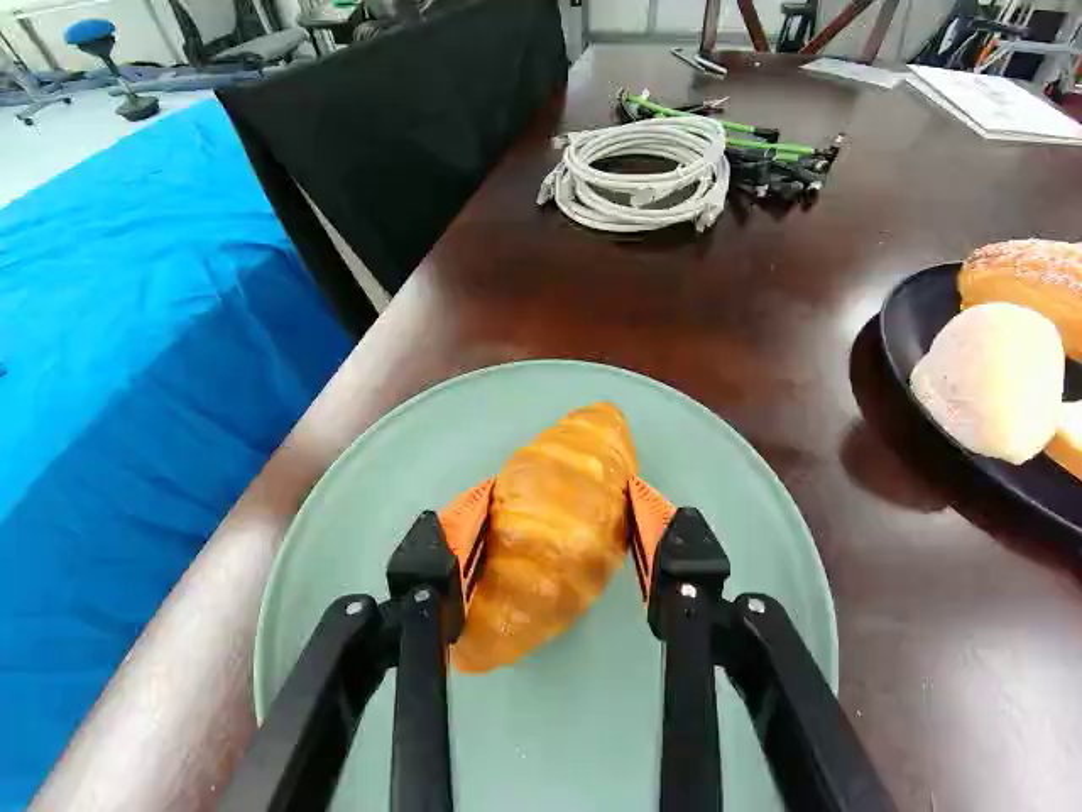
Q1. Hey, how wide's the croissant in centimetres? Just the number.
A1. 5.8

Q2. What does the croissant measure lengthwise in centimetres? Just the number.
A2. 10.9

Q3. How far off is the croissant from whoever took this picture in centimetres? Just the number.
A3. 15.3

